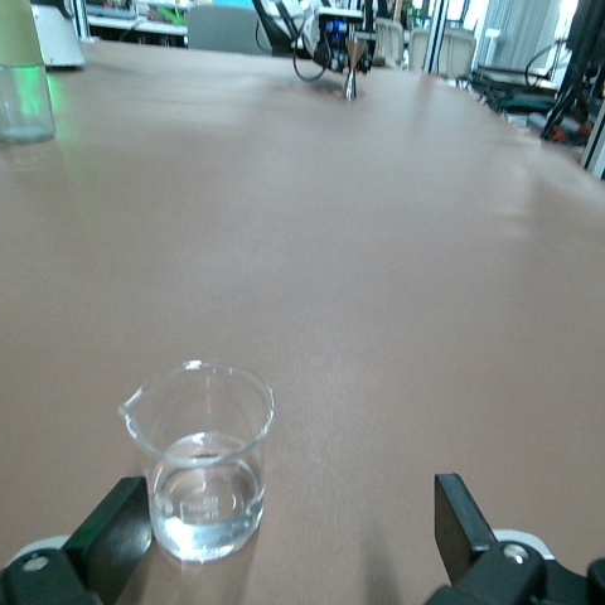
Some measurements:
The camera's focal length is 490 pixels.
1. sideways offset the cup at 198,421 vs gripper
0.050 m to the left, more or less.
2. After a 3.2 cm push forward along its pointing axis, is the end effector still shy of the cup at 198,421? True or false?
true
